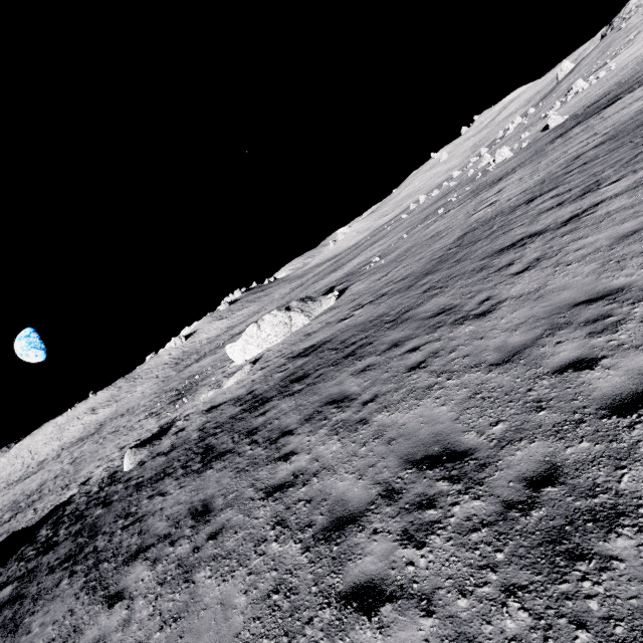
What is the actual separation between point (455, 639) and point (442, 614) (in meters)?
0.22

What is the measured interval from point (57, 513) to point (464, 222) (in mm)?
27997

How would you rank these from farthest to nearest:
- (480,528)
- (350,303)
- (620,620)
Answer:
(350,303)
(480,528)
(620,620)

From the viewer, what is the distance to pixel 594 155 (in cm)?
1394

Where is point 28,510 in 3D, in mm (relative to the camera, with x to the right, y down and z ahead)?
(-21663, 14009, 23781)

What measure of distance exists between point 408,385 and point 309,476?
276 centimetres

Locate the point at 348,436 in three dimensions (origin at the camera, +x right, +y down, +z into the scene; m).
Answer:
(0.55, 2.36, 6.59)

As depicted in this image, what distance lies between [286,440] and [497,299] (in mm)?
6380

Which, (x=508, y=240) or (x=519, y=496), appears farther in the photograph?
(x=508, y=240)

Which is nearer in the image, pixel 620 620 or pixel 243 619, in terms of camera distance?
pixel 620 620

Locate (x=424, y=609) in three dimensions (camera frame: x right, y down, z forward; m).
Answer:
(0.98, 2.73, 3.05)

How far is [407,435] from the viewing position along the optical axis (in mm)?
5484

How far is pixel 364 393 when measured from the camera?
25.9 ft

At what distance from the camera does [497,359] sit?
5.86 metres

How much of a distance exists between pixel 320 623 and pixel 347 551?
2.60ft

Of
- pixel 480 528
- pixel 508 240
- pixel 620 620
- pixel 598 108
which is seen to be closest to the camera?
pixel 620 620

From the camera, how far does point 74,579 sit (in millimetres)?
8078

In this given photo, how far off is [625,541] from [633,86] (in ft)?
121

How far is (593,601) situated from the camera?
2418 mm

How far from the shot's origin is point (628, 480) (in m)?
2.97

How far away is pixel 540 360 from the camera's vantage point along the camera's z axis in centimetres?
516

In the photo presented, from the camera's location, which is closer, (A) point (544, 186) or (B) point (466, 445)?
(B) point (466, 445)

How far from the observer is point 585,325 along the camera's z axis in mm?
5258
